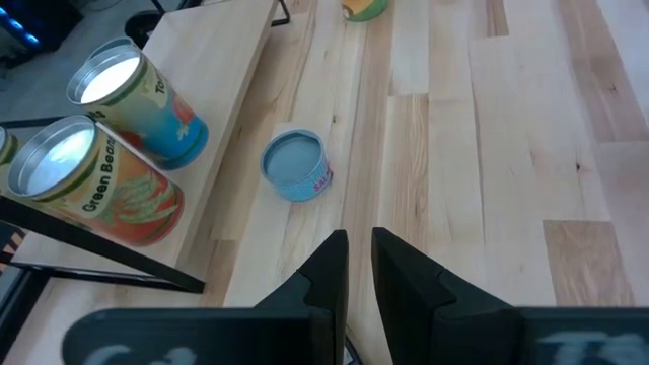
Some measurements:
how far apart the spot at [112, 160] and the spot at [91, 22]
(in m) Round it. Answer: Somewhere around 3.08 m.
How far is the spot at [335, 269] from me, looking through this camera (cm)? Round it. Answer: Roughly 7 cm from the viewpoint.
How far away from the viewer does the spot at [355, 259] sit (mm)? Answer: It's about 287 mm away.
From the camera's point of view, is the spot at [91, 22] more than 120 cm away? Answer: yes
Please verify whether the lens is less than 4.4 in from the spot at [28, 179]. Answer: no
